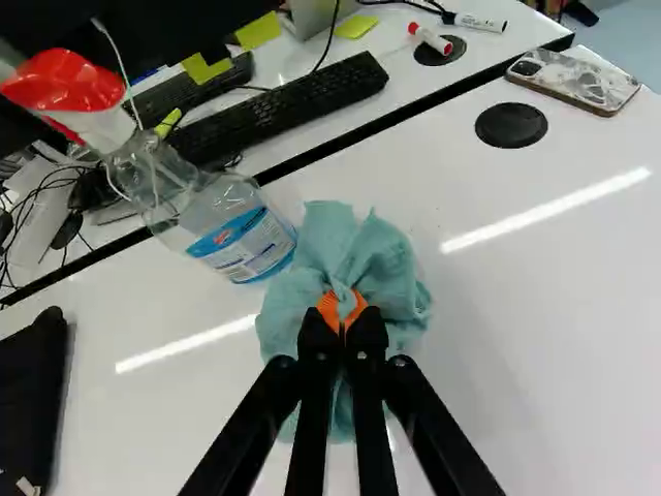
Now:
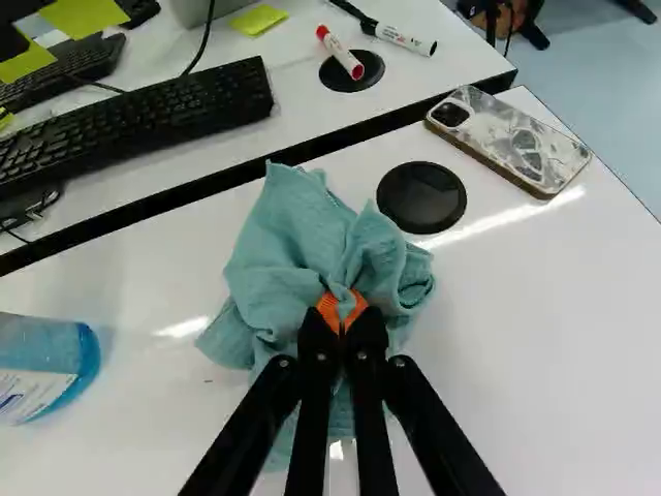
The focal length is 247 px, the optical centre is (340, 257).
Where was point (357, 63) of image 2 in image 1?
[447, 43]
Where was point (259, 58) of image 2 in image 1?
[367, 52]
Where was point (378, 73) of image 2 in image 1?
[462, 49]
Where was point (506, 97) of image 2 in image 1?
[568, 53]
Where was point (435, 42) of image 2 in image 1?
[505, 22]
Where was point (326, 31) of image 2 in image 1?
[417, 26]
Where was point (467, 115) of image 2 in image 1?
[539, 67]
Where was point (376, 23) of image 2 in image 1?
[455, 14]
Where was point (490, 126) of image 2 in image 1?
[558, 72]
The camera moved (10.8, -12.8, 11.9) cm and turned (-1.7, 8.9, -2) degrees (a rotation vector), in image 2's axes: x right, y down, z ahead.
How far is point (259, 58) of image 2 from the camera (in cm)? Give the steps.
Same point in image 1: (367, 52)
Lens distortion: small
Without the rotation = (367, 52) rotated by (1.7, -8.9, 2) degrees = (336, 41)
Disparity in x = 336 - 259 = 77 px
Pixels from centre = 336 - 340 = -4 px
Depth = (focal length · move right - pixels from centre · move ahead) / disparity = (247 · 10.8 - (-4) · 11.9) / 77 = (2667.6 - (-47.6)) / 77 = 2715.2 / 77 = 35.3 cm
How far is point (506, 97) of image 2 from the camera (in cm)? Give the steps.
Same point in image 1: (568, 53)
Lens distortion: too large to triangulate
Depth ≈ 29.5 cm
